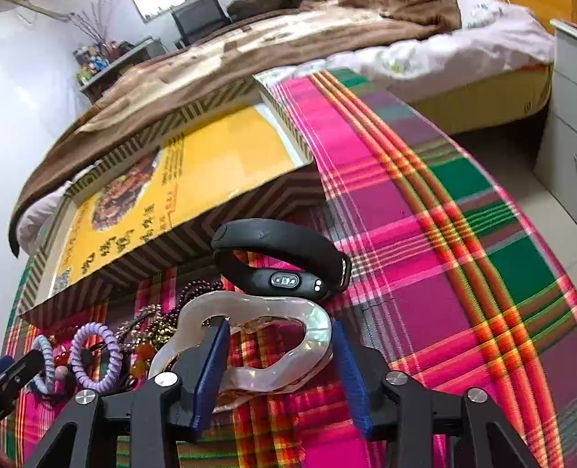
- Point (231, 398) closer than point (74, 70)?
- yes
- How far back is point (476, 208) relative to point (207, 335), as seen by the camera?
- 52 mm
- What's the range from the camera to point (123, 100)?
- 760 mm
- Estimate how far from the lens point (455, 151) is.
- 184 mm
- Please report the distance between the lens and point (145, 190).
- 274 mm
